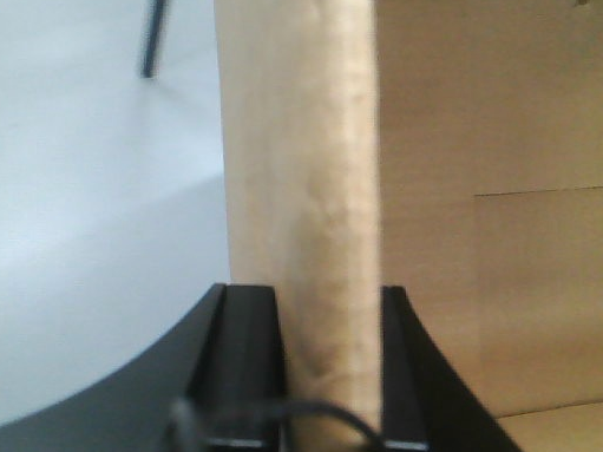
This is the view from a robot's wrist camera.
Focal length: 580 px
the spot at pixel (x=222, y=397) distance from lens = 7.9 cm.
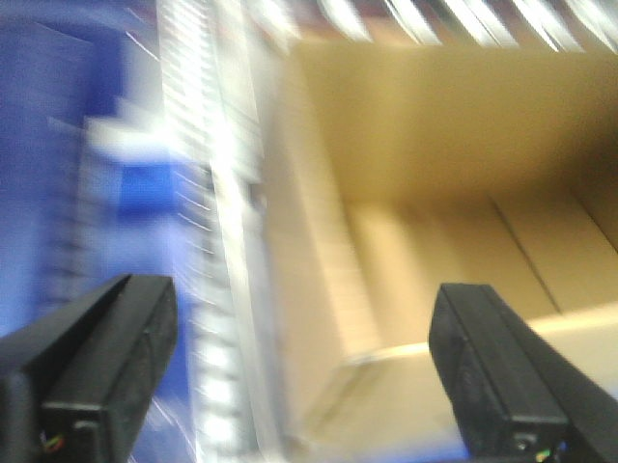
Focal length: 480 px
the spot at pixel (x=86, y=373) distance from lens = 8.0 cm.
